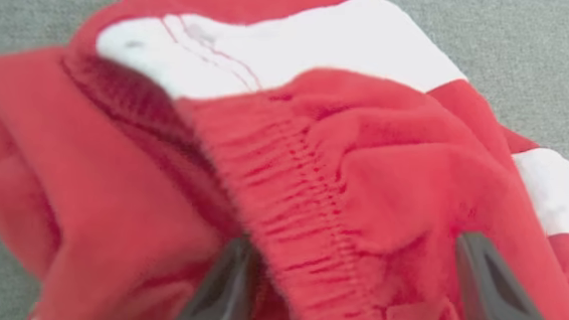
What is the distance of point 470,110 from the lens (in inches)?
5.98

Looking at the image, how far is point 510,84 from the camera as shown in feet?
0.752

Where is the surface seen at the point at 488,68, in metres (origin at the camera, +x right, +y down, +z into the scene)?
(0.095, -0.043, 0.225)

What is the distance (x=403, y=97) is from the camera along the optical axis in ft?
0.426

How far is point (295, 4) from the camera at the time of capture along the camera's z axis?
0.140 meters

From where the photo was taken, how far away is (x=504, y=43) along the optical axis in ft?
0.780

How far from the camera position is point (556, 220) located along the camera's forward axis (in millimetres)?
157

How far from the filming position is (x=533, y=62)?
9.59 inches

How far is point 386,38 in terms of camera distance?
0.149m

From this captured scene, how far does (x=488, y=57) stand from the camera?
22.8cm
